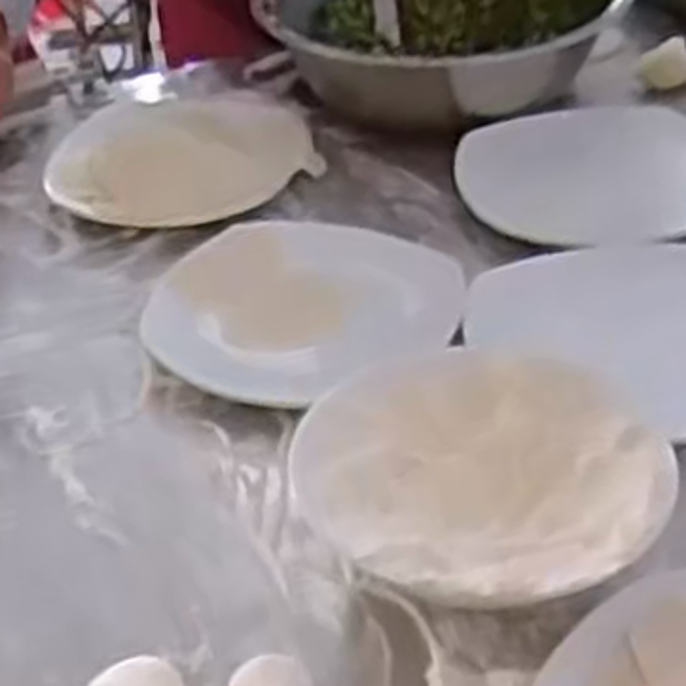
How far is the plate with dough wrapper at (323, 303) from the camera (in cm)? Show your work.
Edge pixels: (147, 299), (458, 330)
Real size ≈ 18.7 cm
Size in the image = √((458 − 147)² + (330 − 299)²) = 313 px
Focal length ≈ 1260 px
Distance = focal length × real size / size in the image = 1260 × 18.7 / 313 = 75.3 cm
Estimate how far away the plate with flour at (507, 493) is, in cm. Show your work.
Edge pixels: (291, 478), (679, 478)
Real size ≈ 18.6 cm
Size in the image = 679 − 291 = 388 px
Distance = focal length × real size / size in the image = 1260 × 18.6 / 388 = 60.4 cm
